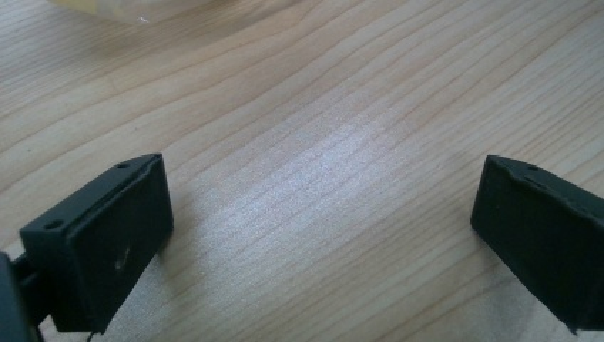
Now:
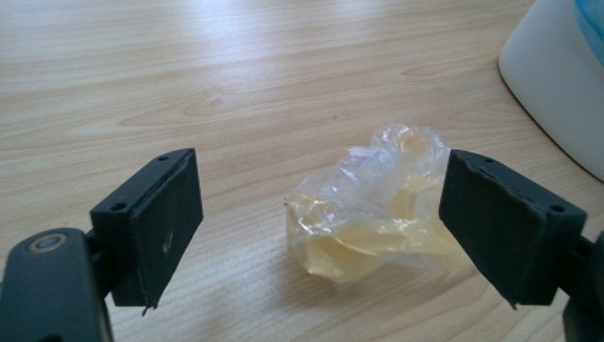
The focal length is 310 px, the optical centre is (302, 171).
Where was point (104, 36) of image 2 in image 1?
out of view
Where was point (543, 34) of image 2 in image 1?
out of view
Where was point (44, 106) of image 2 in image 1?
out of view
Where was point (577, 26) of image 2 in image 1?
out of view
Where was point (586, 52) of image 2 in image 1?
out of view
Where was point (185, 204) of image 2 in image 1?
on the gripper
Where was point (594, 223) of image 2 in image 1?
out of view
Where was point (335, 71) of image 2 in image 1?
out of view
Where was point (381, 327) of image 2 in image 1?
[158, 73]
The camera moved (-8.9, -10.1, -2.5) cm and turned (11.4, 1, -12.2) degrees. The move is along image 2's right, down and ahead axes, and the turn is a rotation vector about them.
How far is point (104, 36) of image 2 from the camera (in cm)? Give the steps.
Match in image 1: out of view, so can't triangulate
Depth by eye ≈ 23.6 cm
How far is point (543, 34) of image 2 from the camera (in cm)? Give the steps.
Match in image 1: out of view, so can't triangulate
Depth by eye ≈ 23.1 cm
